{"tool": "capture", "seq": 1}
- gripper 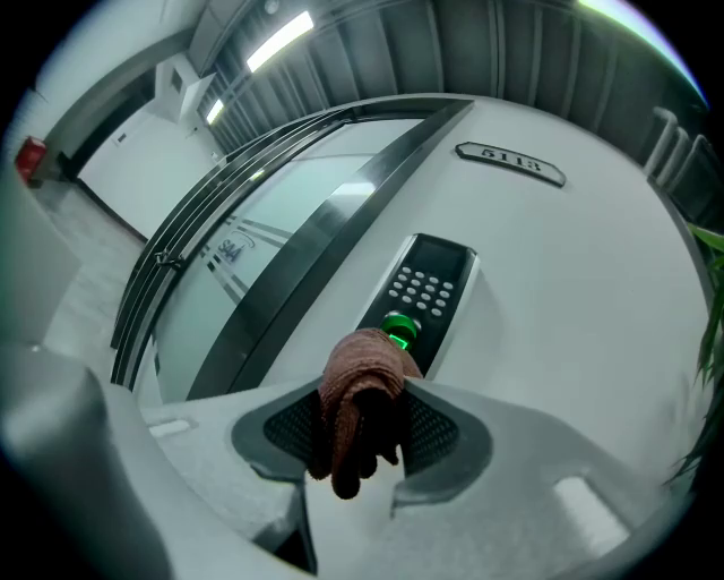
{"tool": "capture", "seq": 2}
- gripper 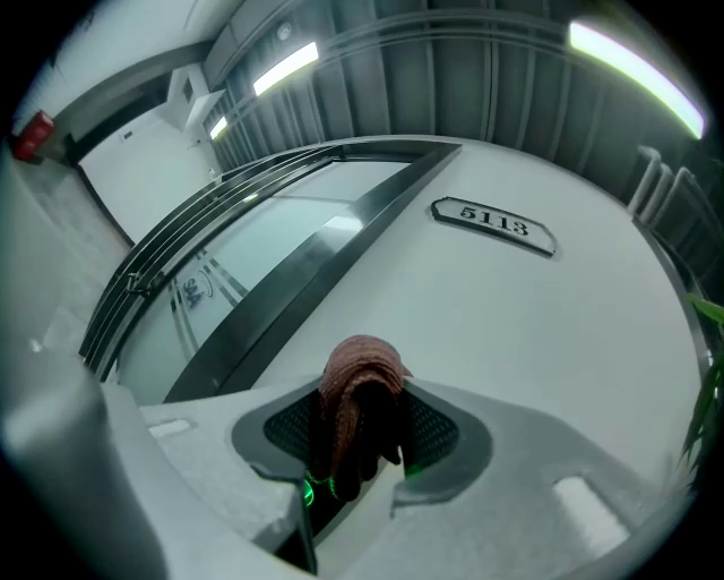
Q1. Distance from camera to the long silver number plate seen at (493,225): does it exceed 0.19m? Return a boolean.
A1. true

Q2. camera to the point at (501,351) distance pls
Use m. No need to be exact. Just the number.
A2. 0.15

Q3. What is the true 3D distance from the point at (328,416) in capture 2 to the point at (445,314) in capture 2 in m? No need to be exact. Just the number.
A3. 0.17

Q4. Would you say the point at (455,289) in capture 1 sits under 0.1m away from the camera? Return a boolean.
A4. false

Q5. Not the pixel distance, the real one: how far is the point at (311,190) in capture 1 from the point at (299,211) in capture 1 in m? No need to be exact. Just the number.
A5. 0.10

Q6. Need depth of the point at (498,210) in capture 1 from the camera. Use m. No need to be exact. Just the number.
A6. 0.21

